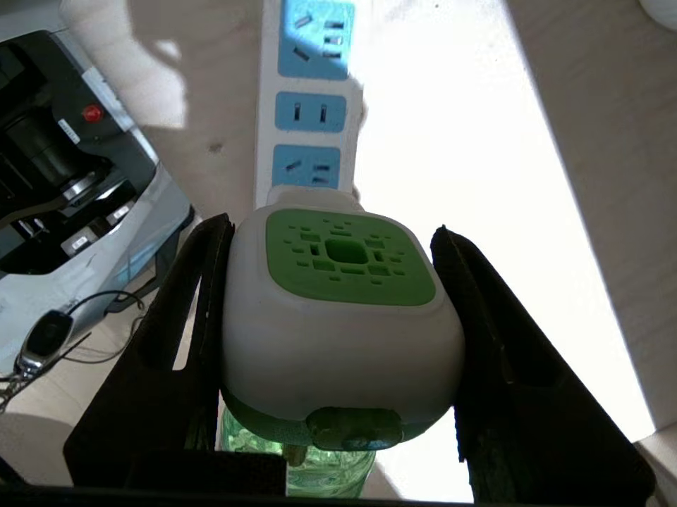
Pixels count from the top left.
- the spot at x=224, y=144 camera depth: 10.0 in.
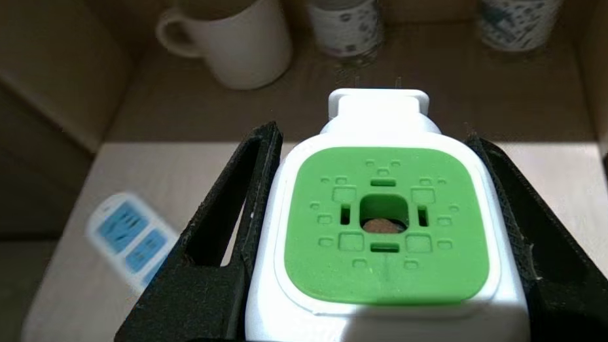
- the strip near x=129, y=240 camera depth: 15.4 in.
